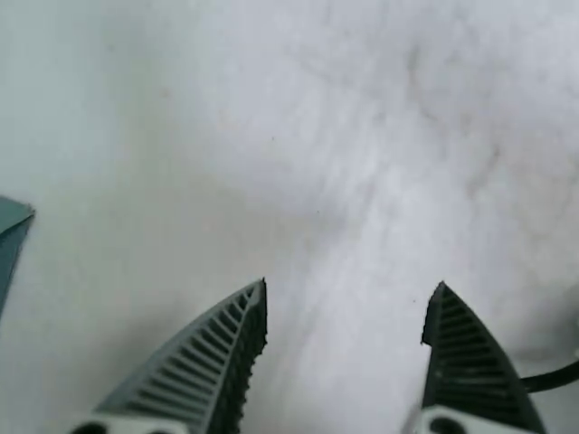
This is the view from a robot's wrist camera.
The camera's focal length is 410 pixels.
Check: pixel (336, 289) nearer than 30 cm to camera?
yes
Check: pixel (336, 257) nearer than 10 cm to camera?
no
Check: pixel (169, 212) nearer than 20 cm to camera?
yes
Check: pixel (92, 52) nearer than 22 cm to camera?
yes
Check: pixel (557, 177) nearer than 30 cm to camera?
yes
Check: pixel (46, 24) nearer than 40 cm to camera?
yes
